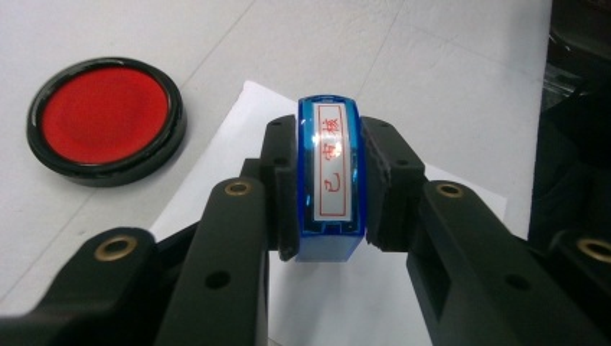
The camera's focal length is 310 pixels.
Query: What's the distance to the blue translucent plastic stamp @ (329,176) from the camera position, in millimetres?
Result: 100 millimetres
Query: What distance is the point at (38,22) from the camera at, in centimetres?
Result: 18.6 centimetres
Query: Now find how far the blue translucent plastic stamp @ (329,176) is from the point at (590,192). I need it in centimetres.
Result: 25.6 centimetres
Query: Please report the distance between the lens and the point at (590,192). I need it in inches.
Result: 9.5 inches
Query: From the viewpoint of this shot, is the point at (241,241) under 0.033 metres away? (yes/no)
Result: No
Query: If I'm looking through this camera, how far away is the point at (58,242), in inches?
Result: 5.3 inches
